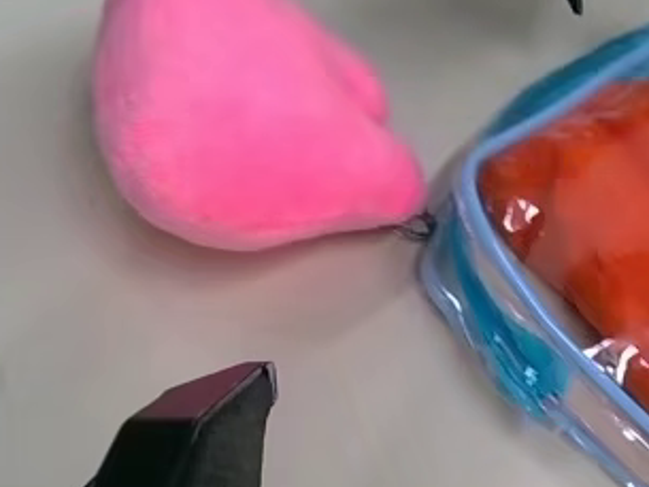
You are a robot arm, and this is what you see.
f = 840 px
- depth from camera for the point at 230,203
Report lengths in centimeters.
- 20.3 cm
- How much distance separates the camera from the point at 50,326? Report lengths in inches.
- 8.4 in
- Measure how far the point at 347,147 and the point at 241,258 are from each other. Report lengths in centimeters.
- 4.5 cm
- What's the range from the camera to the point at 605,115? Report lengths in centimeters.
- 26.1 cm
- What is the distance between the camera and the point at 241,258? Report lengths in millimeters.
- 237 mm
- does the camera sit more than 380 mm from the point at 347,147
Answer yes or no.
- no
